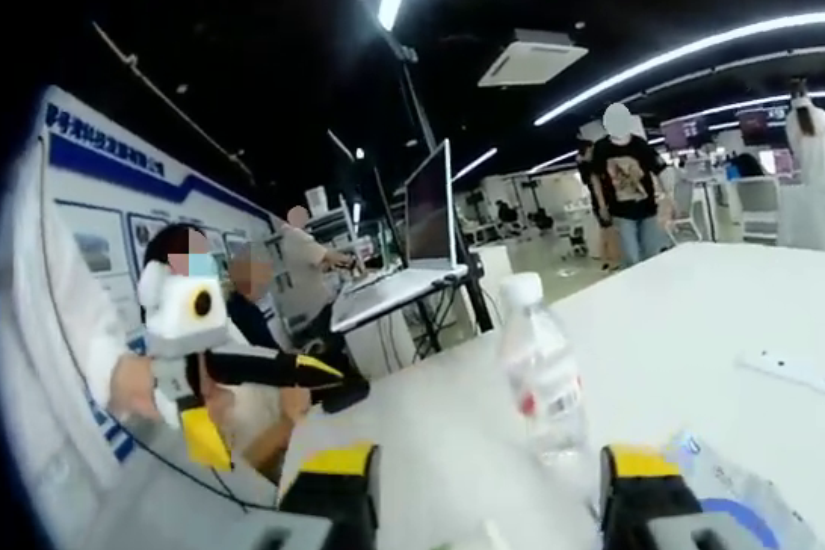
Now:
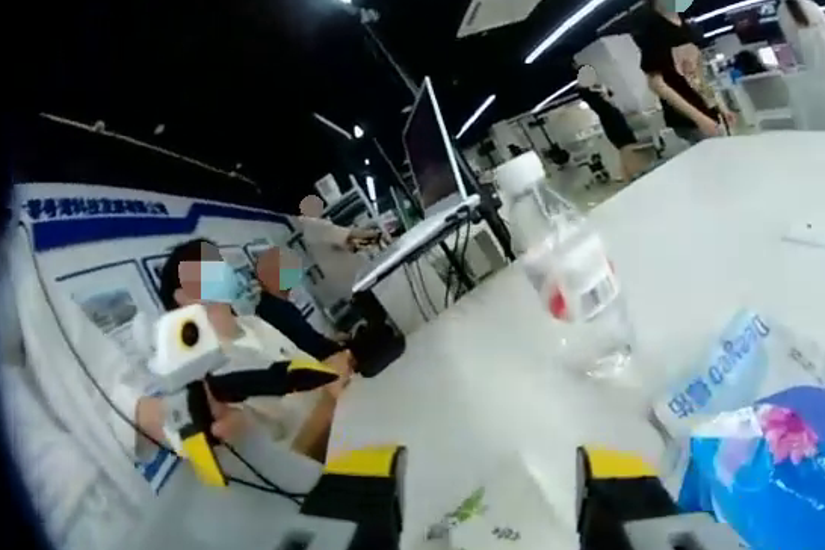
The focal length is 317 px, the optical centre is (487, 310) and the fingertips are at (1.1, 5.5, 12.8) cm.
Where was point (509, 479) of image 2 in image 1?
[470, 537]
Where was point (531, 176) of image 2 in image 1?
[529, 295]
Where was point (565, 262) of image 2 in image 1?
[543, 377]
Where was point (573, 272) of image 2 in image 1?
[547, 386]
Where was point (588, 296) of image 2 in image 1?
[555, 404]
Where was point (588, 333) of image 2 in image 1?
[549, 430]
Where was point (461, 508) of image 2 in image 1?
out of view
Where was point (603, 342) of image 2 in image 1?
[560, 439]
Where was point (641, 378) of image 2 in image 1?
[587, 474]
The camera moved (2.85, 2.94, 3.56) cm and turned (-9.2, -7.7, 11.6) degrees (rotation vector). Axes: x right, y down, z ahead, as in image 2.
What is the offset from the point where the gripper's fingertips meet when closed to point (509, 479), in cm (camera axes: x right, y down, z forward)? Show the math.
In image 1: (470, 537)
Lens distortion: too large to triangulate
Estimated depth ≈ 13.1 cm
Right of the camera ≈ 1.0 cm
Down from the camera ≈ 7.8 cm
From the fingertips = (right, down, depth) - fingertips = (1.0, 7.8, 13.1) - (1.1, 5.5, 12.8) = (-0.1, 2.3, 0.3) cm
Would the fingertips close on that exact spot? no
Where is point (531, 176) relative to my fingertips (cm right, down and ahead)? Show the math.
In image 1: (529, 295)
Lens distortion: too large to triangulate
Estimated depth ≈ 18.4 cm
Right of the camera ≈ 2.7 cm
Down from the camera ≈ -8.4 cm
From the fingertips = (right, down, depth) - fingertips = (2.7, -8.4, 18.4) - (1.1, 5.5, 12.8) = (1.6, -13.9, 5.6) cm
Would the fingertips close on that exact spot? no
